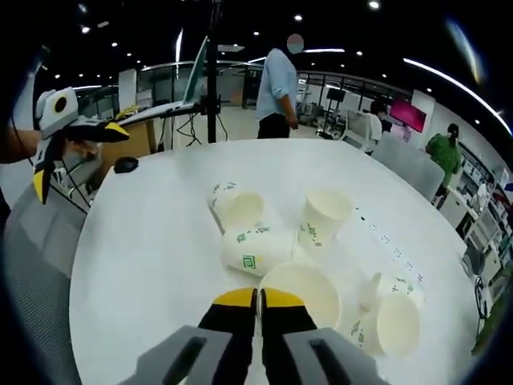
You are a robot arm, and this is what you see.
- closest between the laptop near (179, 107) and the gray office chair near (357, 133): the laptop
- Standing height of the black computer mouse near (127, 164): 2.8cm
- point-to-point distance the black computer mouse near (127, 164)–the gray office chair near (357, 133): 218.2cm
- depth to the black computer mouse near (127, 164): 39.0cm
